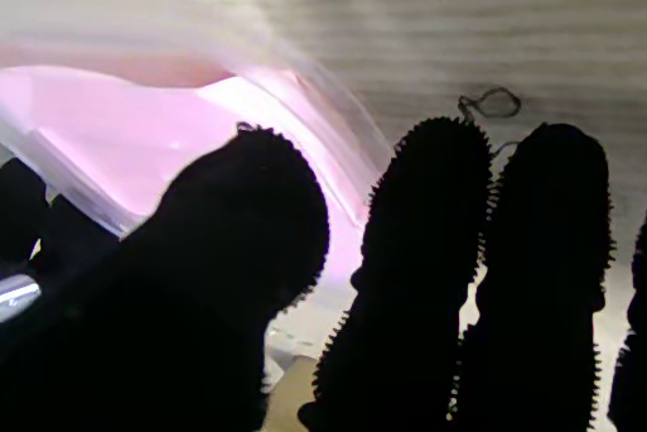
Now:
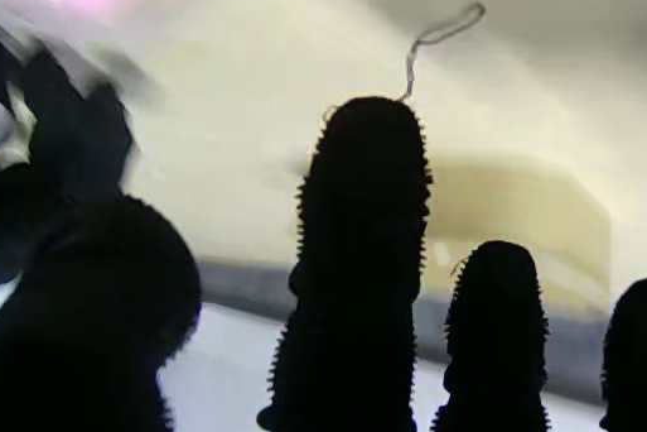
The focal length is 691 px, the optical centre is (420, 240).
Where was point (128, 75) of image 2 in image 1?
hidden
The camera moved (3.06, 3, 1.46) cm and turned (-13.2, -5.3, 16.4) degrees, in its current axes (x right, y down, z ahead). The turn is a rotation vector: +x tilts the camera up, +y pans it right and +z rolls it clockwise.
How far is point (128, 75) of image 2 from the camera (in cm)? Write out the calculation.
In image 1: hidden, so can't triangulate
Depth ≈ 26.6 cm
